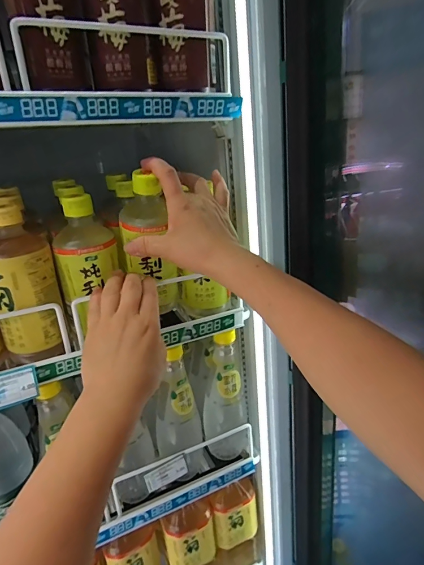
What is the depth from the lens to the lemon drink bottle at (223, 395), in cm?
56.2
